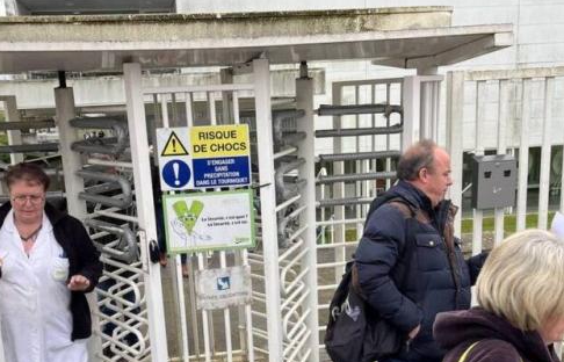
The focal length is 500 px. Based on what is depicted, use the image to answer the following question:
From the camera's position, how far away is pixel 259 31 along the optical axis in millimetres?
2283

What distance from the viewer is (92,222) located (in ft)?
9.52

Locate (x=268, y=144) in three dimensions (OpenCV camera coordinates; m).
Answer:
(-0.07, -0.19, 2.63)

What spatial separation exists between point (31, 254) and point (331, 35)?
1.81 m

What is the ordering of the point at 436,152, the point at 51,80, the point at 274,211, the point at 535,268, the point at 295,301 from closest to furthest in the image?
the point at 535,268 → the point at 436,152 → the point at 274,211 → the point at 295,301 → the point at 51,80

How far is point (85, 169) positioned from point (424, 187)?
1918 millimetres

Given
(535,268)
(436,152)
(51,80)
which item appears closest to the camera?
(535,268)

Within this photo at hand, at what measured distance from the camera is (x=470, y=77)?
3236mm

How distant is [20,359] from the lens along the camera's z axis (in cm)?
256

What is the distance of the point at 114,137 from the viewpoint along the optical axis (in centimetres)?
274

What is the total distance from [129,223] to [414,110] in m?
1.76

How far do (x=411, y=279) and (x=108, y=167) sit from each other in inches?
72.4

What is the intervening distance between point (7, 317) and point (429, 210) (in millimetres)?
2156

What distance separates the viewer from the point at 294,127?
3.24 meters

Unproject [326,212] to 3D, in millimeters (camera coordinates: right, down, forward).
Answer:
(660, 473, 7461)

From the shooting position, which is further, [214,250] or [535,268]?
[214,250]

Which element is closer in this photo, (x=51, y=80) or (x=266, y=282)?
(x=266, y=282)

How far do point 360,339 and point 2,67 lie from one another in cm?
231

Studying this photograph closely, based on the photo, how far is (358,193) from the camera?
4309 millimetres

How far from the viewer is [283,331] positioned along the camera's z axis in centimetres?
318

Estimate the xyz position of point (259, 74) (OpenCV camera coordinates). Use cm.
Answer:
(-12, -54, 254)

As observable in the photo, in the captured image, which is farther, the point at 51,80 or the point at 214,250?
the point at 51,80

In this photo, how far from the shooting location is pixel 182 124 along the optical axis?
3460mm
